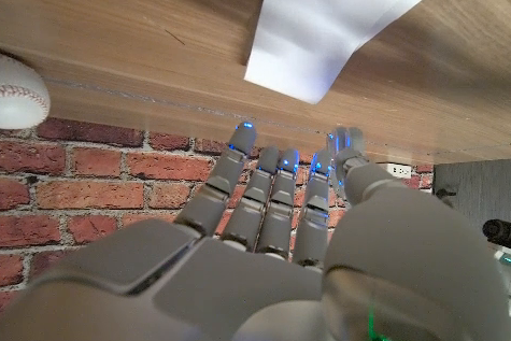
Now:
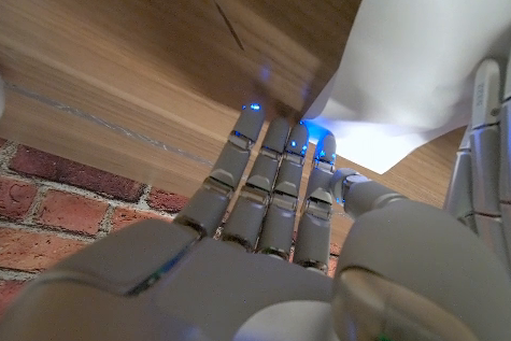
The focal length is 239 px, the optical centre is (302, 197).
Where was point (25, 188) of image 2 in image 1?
[55, 150]
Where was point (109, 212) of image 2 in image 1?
[123, 158]
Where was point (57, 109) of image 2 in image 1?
[71, 86]
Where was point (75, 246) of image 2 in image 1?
[109, 187]
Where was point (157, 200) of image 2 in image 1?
[157, 142]
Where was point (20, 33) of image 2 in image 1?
[51, 50]
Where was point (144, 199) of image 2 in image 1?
[146, 143]
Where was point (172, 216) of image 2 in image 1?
[172, 153]
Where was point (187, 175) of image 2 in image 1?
[175, 117]
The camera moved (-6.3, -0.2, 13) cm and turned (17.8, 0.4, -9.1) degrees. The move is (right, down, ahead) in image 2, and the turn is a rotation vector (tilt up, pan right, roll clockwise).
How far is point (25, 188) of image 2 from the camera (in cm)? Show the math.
Same point in image 1: (55, 150)
Lens distortion: small
Corrected for the turn = (55, 150) rotated by (-17.8, -0.4, 9.1) degrees = (65, 187)
Parallax in x = 65 − 25 = 40 px
Pixels from centre = 65 − 302 = -237 px
Depth = (focal length × move right − pixels from centre × move ahead) / parallax = (239 × (-6.3) − (-237) × 13) / 40 = (-1505.7 − (-3081)) / 40 = 1575.3 / 40 = 39.4 cm
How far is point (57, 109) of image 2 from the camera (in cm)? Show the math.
Same point in image 1: (71, 86)
Lens distortion: small, but non-square pixels can throw off triangulation
Depth ≈ 24.1 cm
